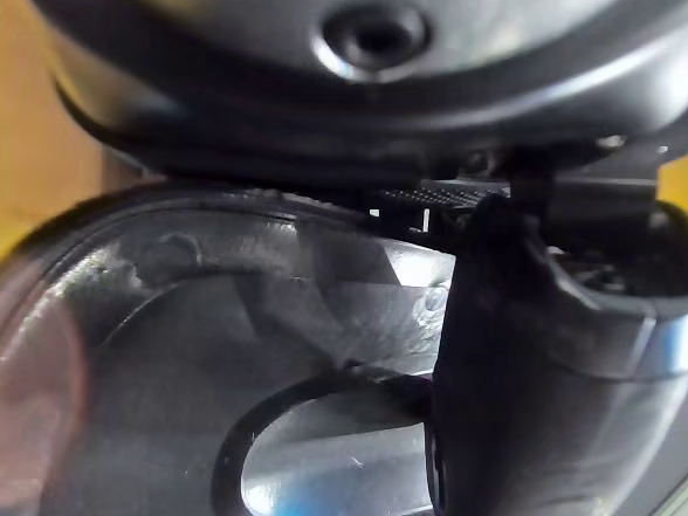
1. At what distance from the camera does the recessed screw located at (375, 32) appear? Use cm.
4.1
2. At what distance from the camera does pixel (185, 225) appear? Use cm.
7.5
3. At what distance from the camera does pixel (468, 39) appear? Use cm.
4.1
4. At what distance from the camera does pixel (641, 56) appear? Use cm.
3.8
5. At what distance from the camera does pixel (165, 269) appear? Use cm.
7.9
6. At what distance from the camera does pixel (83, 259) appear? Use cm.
7.2
